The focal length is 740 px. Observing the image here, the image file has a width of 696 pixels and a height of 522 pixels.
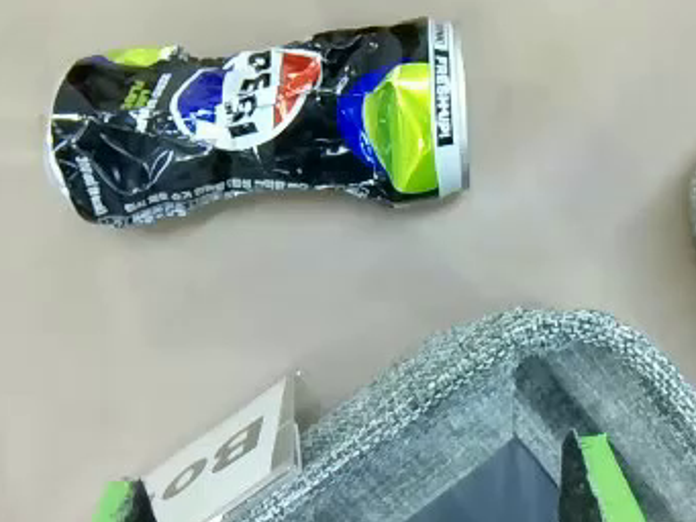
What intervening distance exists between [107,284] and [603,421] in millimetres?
175

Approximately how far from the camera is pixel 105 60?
22.8cm

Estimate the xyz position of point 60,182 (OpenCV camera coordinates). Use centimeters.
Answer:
(-8.9, -2.5, 21.8)

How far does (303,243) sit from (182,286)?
0.149 feet

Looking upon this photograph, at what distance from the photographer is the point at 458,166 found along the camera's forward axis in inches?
8.19

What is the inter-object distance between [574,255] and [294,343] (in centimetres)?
9.9

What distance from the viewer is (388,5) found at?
260 millimetres

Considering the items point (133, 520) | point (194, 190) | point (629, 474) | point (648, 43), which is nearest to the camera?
point (133, 520)

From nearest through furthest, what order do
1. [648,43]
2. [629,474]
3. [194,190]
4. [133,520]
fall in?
1. [133,520]
2. [629,474]
3. [194,190]
4. [648,43]

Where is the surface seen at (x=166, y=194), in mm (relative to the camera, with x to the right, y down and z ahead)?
(-56, -21, 224)

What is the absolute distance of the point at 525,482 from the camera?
0.230m

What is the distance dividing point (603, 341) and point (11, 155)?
22.9cm

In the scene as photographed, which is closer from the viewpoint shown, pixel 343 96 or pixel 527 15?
pixel 343 96

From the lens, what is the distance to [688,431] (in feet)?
0.524

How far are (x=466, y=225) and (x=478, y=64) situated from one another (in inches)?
2.30

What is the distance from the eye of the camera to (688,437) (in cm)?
16.1

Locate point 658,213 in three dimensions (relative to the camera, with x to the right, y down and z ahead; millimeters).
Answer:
(107, -17, 240)

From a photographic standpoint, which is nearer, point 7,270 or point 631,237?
point 631,237

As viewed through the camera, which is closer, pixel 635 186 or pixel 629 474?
pixel 629 474

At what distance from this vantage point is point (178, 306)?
0.256m

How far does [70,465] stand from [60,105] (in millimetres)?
131

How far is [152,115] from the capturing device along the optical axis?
0.695 ft

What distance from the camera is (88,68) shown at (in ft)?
0.731
